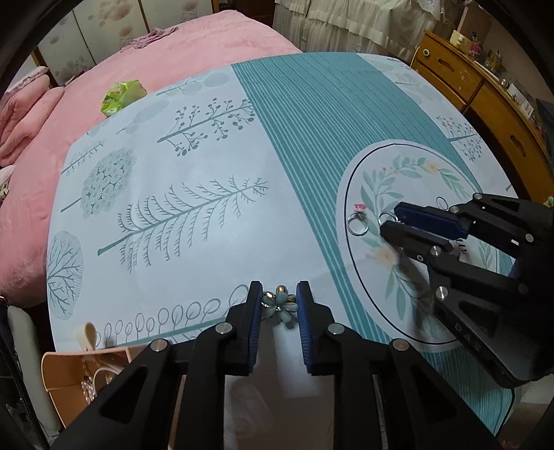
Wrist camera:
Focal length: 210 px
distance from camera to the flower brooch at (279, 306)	5 inches
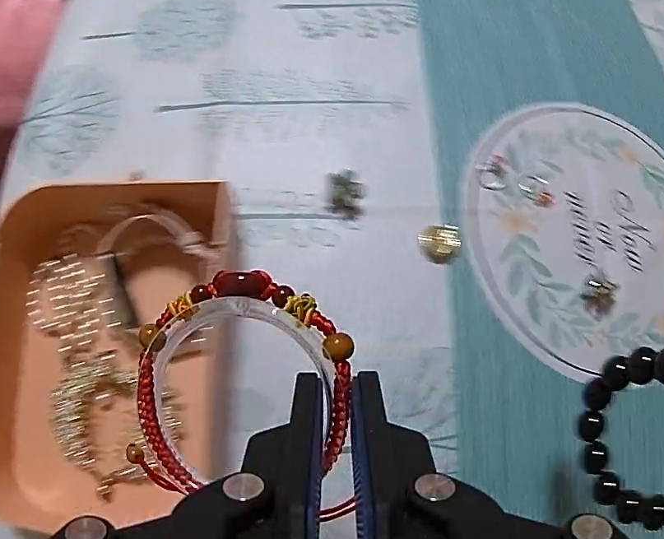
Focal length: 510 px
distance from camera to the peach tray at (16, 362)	10 inches
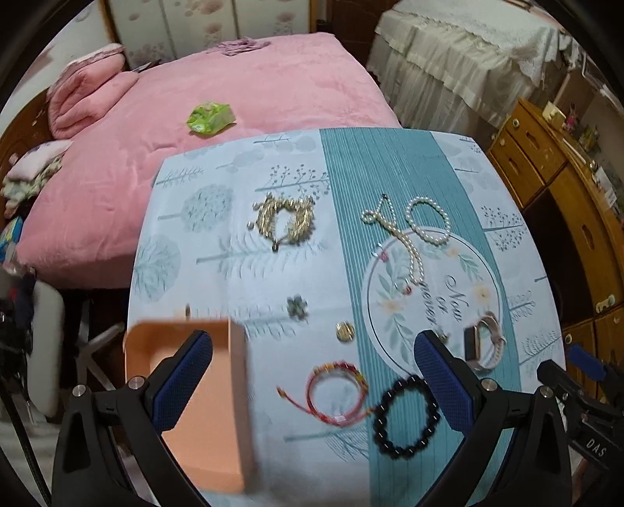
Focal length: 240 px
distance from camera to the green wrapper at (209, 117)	21 inches
